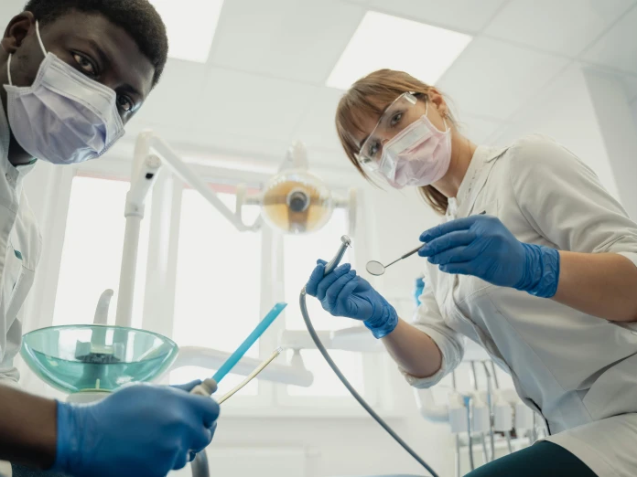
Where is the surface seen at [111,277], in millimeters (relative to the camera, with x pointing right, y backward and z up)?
(-1172, -2855, -220)

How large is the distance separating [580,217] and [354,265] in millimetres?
2368

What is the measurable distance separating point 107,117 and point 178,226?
2.07m

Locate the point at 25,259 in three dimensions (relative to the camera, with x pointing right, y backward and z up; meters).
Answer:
(-0.66, -1.13, -0.05)

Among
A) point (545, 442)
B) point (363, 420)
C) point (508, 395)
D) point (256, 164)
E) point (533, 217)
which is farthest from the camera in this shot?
point (363, 420)

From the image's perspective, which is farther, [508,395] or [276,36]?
[276,36]

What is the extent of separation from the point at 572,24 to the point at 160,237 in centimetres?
238

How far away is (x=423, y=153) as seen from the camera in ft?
4.14

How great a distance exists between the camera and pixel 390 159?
1.31 m

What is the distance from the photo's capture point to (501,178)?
3.62 ft

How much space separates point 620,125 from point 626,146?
0.13m

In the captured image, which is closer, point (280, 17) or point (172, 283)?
point (280, 17)

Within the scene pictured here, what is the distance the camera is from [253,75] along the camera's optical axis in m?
2.57

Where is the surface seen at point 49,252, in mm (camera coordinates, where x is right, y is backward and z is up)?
(-1437, -2694, -76)

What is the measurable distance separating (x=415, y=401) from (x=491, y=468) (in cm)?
217

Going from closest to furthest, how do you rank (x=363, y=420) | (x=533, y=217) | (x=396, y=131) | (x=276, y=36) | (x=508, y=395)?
(x=533, y=217) < (x=396, y=131) < (x=508, y=395) < (x=276, y=36) < (x=363, y=420)

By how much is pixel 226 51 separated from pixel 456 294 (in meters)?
1.77

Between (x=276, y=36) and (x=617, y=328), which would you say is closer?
(x=617, y=328)

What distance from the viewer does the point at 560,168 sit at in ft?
3.25

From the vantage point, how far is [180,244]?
306 cm

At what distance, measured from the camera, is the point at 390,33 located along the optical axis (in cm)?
238

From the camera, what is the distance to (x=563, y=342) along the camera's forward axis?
3.14 feet

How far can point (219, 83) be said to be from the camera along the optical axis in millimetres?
2613
